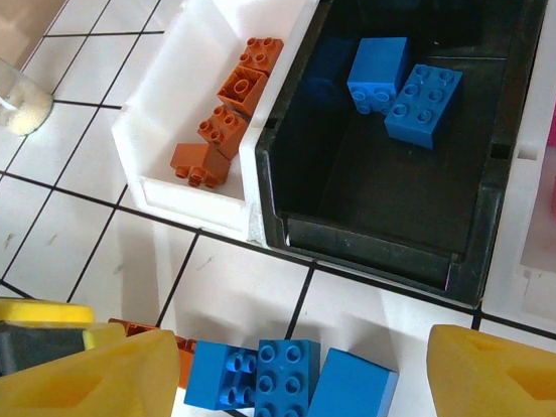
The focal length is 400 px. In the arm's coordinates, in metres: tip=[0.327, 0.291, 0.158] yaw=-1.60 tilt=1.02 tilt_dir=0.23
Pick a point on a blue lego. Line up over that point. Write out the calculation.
Blue lego: pixel (429, 92)
Going straight down, the gripper lands at: (396, 384)
Offset right in the picture ≈ 0.044 m
Offset up in the picture ≈ 0.162 m
Picture right, in the arm's axes = (cos(yaw), sin(yaw)) = (cos(-1.60), sin(-1.60)) = (-0.029, -1.000)
Picture up, in the arm's axes = (-sin(yaw), cos(yaw)) = (1.000, -0.029)
Move = offset right × picture right + offset up × picture up = 0.044 × (-0.029, -1.000) + 0.162 × (1.000, -0.029) = (0.161, -0.049) m
Goal = tip + move = (0.327, 0.291) + (0.161, -0.049) = (0.488, 0.242) m
Distance to move = √(0.161² + (-0.049)²) = 0.168 m
Lined up already (within 0.02 m)? 0.168 ≥ 0.02, so no
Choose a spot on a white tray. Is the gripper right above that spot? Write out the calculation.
White tray: pixel (233, 7)
Going straight down, the gripper lands at: (396, 384)
Offset right in the picture ≈ -0.083 m
Offset up in the picture ≈ 0.271 m
Picture right, in the arm's axes = (cos(yaw), sin(yaw)) = (cos(-1.60), sin(-1.60)) = (-0.029, -1.000)
Picture up, in the arm's axes = (-sin(yaw), cos(yaw)) = (1.000, -0.029)
Move = offset right × picture right + offset up × picture up = -0.083 × (-0.029, -1.000) + 0.271 × (1.000, -0.029) = (0.273, 0.075) m
Goal = tip + move = (0.327, 0.291) + (0.273, 0.075) = (0.600, 0.366) m
Distance to move = √(0.273² + 0.075²) = 0.283 m
Lined up (within 0.02 m)? 0.283 ≥ 0.02, so no
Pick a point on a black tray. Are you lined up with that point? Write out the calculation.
Black tray: pixel (365, 200)
Going straight down, the gripper lands at: (396, 384)
Offset right in the picture ≈ -0.008 m
Offset up in the picture ≈ 0.110 m
Picture right, in the arm's axes = (cos(yaw), sin(yaw)) = (cos(-1.60), sin(-1.60)) = (-0.029, -1.000)
Picture up, in the arm's axes = (-sin(yaw), cos(yaw)) = (1.000, -0.029)
Move = offset right × picture right + offset up × picture up = -0.008 × (-0.029, -1.000) + 0.110 × (1.000, -0.029) = (0.110, 0.005) m
Goal = tip + move = (0.327, 0.291) + (0.110, 0.005) = (0.437, 0.296) m
Distance to move = √(0.110² + 0.005²) = 0.110 m
Lined up (within 0.02 m)? 0.110 ≥ 0.02, so no
